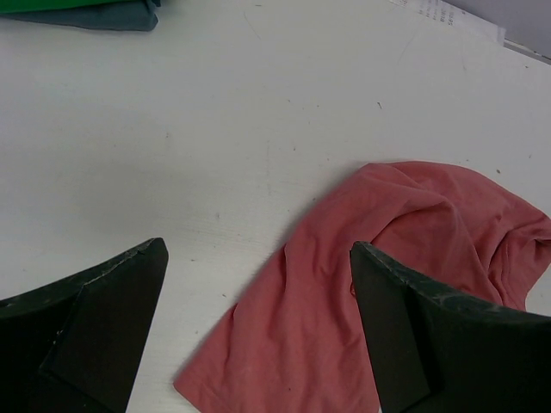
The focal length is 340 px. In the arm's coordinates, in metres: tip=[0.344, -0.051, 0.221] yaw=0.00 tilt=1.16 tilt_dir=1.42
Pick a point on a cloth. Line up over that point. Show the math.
Cloth: pixel (286, 350)
Where the gripper would land: (201, 274)
Error right in the image ≈ 0.080 m
Error up in the image ≈ -0.072 m
Image right, in the arm's axes = (cos(yaw), sin(yaw)) = (cos(0.00), sin(0.00)) = (1.000, 0.000)
Image up, in the arm's axes = (-sin(yaw), cos(yaw)) = (0.000, 1.000)
Move = error right × image right + error up × image up = 0.080 × (1.000, 0.000) + (-0.072) × (0.000, 1.000) = (0.080, -0.072) m
New position = tip + move = (0.344, -0.051) + (0.080, -0.072) = (0.424, -0.123) m
Distance to move = √(0.080² + (-0.072)²) = 0.108 m
Lined up already (within 0.02 m)? 0.108 ≥ 0.02, so no
